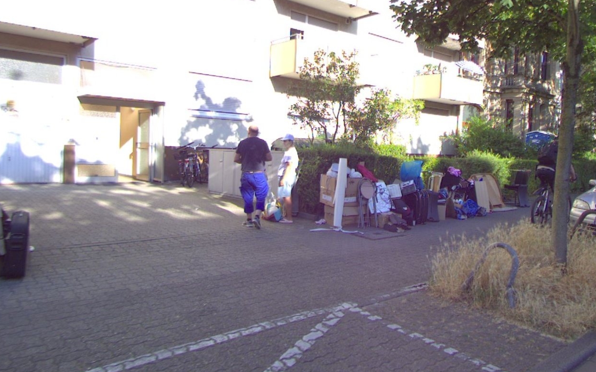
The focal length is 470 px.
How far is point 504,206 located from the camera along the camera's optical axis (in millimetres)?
11864

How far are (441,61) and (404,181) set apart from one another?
43.7ft

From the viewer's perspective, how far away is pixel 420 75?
21606 mm

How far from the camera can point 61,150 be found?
503 inches

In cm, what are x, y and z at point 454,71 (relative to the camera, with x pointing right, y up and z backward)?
(810, 565, -2393)

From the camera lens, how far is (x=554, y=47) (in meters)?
30.8

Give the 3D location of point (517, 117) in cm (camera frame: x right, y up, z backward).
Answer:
(1231, 372, -2614)

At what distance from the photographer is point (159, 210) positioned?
9.04 m

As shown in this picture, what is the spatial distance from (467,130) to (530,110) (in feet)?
21.9

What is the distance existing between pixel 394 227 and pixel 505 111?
71.9 ft

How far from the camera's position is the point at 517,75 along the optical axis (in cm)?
2604

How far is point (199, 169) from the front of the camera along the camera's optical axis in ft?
46.0

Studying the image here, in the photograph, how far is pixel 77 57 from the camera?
41.8 ft

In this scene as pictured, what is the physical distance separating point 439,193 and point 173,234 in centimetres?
544

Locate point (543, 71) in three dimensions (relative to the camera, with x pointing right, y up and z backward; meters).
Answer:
(16.03, 7.18, -30.17)

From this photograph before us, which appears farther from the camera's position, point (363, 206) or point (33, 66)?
point (33, 66)

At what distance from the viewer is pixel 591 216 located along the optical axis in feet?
25.1

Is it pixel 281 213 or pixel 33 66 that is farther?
pixel 33 66

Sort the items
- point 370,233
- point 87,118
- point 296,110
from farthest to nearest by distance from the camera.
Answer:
1. point 87,118
2. point 296,110
3. point 370,233

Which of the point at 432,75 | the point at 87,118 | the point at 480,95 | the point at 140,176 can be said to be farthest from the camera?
the point at 480,95

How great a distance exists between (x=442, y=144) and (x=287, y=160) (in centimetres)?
1705

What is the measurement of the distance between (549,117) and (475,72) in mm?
9650

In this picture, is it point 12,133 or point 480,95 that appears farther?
point 480,95
